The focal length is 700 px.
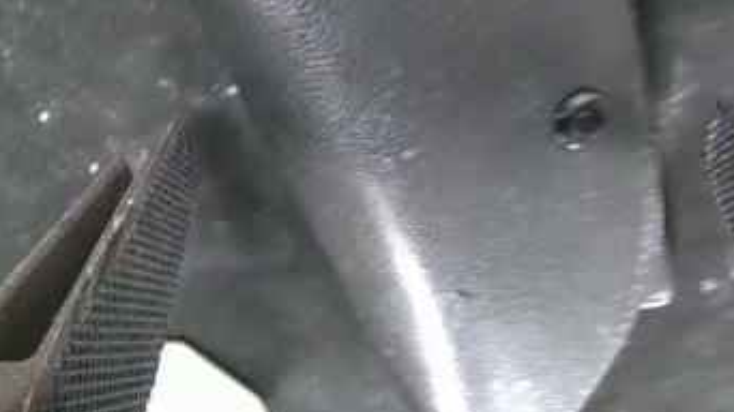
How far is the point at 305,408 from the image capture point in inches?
7.41

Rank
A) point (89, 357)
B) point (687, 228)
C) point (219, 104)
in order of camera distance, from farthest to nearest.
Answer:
point (687, 228) > point (219, 104) > point (89, 357)

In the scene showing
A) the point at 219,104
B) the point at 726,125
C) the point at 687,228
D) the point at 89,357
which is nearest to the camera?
the point at 89,357

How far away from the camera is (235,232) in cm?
15.2

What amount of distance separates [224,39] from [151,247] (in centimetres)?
3.8

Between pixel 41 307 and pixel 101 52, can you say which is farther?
pixel 101 52

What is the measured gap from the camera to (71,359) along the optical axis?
80 mm

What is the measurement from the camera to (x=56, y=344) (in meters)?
0.08

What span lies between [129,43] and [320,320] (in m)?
0.08

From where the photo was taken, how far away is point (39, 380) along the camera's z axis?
75 mm

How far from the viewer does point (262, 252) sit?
156mm

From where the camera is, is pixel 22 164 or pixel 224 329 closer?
pixel 22 164

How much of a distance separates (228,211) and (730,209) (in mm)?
96

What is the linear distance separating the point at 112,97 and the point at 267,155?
0.03m

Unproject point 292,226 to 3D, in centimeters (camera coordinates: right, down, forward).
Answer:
(-1.6, 0.4, 15.2)

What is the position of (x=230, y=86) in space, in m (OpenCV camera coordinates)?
(-0.026, -0.023, 0.131)

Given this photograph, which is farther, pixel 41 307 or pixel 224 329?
pixel 224 329

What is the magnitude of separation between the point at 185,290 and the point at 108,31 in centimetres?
6.3

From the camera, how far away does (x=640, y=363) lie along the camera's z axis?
19.6 centimetres

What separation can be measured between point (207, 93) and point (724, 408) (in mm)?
186

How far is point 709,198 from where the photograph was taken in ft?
0.53

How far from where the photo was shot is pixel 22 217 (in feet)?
0.47

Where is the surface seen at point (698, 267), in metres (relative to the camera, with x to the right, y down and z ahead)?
(0.085, 0.016, 0.176)
